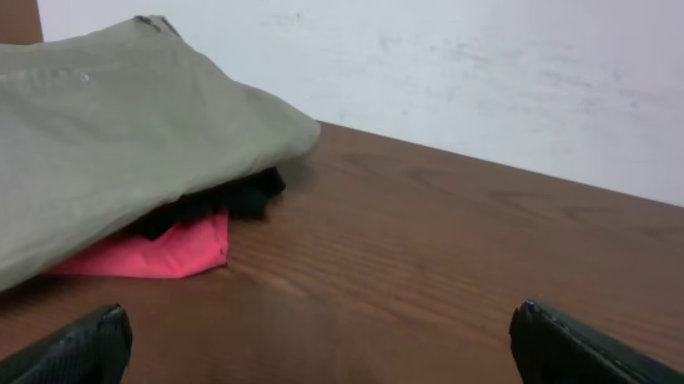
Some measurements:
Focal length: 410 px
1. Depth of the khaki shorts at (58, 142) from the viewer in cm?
26.9
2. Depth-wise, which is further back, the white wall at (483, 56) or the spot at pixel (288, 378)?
white wall at (483, 56)
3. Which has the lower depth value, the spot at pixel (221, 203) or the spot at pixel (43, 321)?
spot at pixel (43, 321)
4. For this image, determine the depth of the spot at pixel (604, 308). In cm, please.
38.9
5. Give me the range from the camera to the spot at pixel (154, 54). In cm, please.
37.0
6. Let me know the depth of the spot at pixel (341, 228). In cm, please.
40.7
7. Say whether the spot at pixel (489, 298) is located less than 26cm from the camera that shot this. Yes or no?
No.
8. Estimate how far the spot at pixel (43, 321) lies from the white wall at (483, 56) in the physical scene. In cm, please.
55.0
